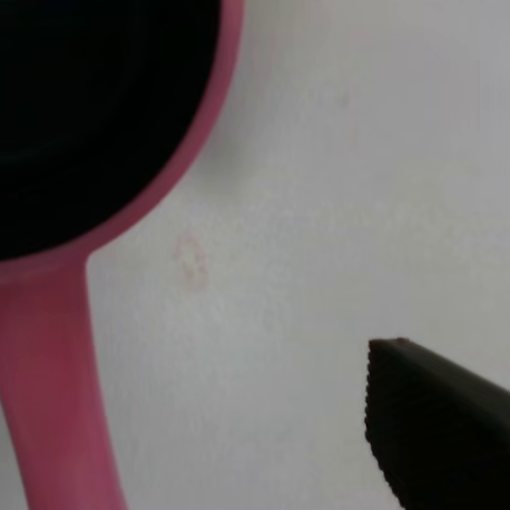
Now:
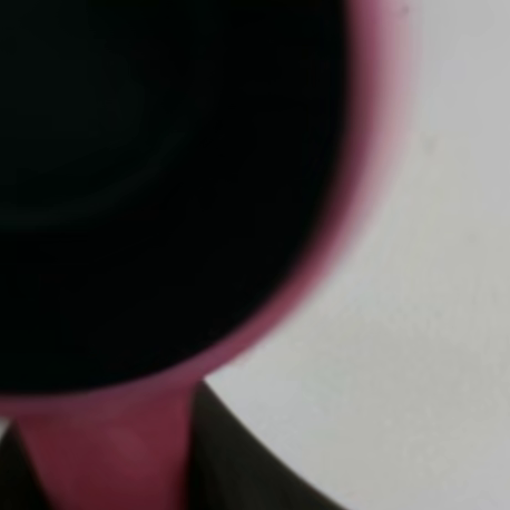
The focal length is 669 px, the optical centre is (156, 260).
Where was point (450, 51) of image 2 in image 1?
[371, 17]
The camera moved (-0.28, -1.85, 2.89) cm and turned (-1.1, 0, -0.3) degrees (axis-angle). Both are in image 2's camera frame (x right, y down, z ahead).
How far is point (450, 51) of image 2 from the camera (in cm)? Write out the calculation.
Match in image 1: (371, 17)
Lens distortion: small
Corrected for the turn = (371, 17) rotated by (1.1, 0, 0.3) degrees = (374, 3)
Disparity in x = 374 − 450 = -76 px
Pixels from centre = 374 − 156 = 218 px
Depth = (focal length × move right − pixels from centre × move ahead) / disparity = (669 × (-0.28) − 218 × 2.89) / (-76) = (-187.32 − 630.02) / (-76) = -817.34 / (-76) = 10.8 cm
